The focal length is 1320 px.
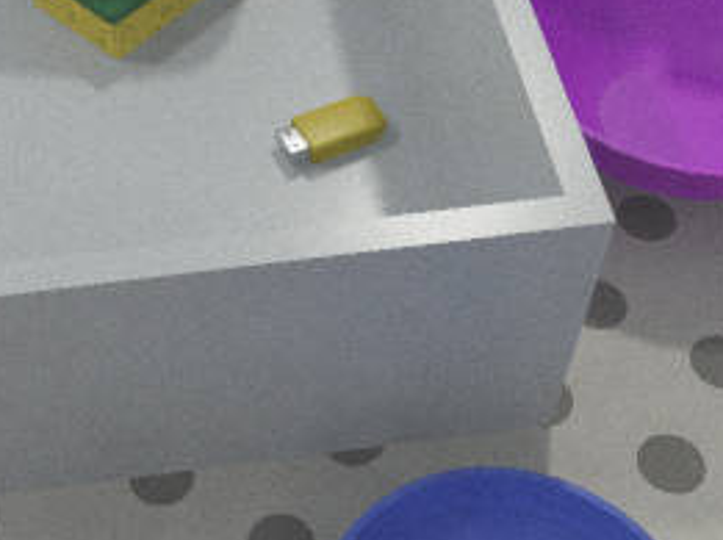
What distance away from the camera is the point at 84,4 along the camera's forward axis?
0.583 metres

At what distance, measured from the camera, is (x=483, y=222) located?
400mm

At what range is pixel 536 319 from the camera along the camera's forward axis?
1.439 ft

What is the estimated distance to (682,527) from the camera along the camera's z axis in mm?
477

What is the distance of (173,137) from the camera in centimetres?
57.1

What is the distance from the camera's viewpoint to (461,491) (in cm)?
44.8

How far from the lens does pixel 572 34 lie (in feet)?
1.959

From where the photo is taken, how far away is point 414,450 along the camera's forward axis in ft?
1.605

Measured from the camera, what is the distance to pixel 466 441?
493mm
